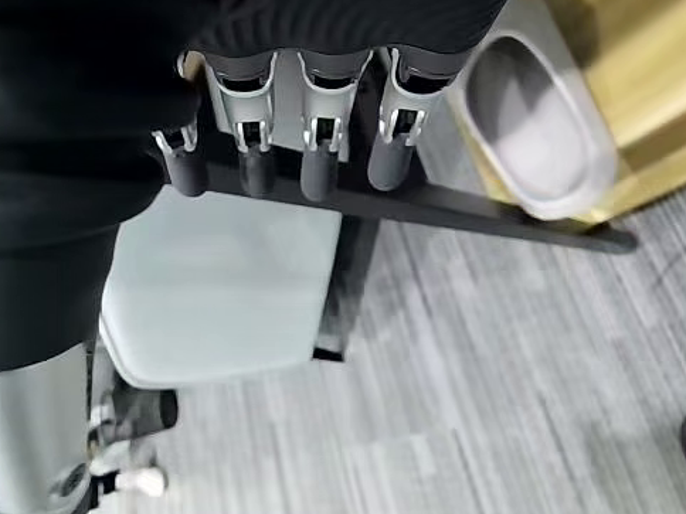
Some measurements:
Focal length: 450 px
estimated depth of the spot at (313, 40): 8.0 centimetres.
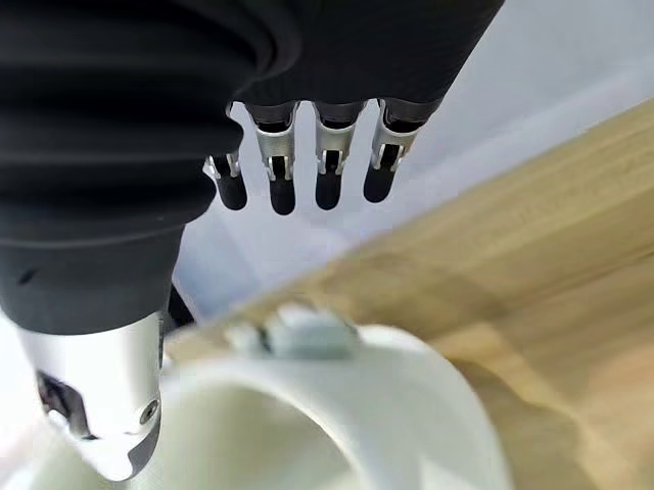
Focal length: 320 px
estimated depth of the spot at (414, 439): 15.2 centimetres.
